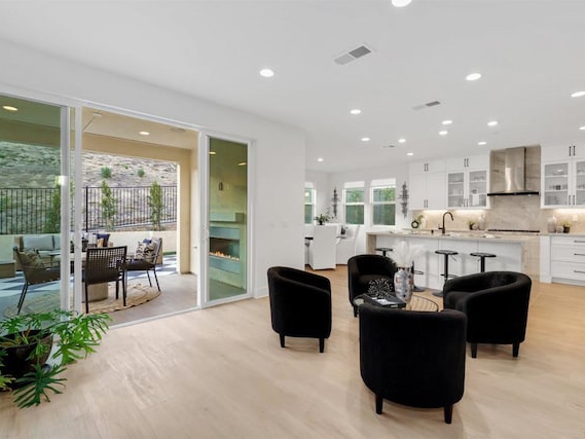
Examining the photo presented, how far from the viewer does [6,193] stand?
2.89 meters

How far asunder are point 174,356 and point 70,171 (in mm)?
2120

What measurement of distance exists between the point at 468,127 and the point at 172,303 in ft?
17.9

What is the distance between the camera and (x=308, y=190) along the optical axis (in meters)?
9.80

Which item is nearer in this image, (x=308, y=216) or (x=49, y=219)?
(x=49, y=219)

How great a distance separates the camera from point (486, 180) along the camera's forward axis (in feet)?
21.8

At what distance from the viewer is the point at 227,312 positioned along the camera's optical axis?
4.07 m

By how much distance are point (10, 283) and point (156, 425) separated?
216cm

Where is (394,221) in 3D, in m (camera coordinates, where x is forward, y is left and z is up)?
(8.60, -2.95, -0.06)

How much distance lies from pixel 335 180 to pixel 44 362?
8581 millimetres

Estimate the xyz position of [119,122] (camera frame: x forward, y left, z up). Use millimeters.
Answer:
(4804, 2652, 1493)

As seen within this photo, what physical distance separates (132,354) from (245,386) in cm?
128

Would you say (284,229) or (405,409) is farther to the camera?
(284,229)

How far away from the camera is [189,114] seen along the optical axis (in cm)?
396

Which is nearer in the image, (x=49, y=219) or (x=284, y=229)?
(x=49, y=219)

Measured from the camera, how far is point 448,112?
13.9 ft

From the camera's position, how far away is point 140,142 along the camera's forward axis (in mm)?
6158

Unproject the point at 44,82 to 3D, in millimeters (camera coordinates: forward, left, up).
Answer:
(3003, 2353, 1305)

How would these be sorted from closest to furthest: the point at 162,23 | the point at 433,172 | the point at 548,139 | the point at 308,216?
the point at 162,23
the point at 548,139
the point at 433,172
the point at 308,216

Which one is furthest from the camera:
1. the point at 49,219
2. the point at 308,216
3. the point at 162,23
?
the point at 308,216

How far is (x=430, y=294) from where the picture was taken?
4.77 metres

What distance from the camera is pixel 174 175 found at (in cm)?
1128

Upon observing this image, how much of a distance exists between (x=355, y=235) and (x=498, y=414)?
651 cm
